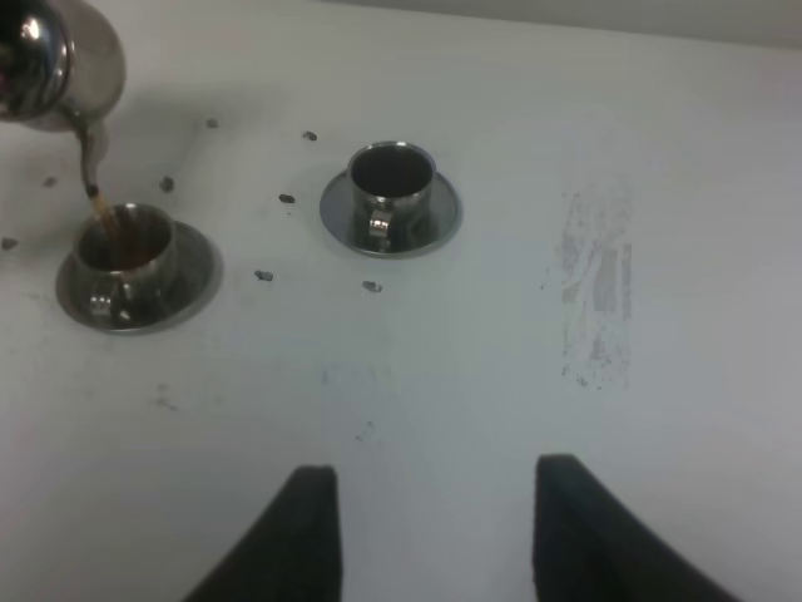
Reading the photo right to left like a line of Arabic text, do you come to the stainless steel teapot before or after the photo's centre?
after
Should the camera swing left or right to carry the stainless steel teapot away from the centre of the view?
right
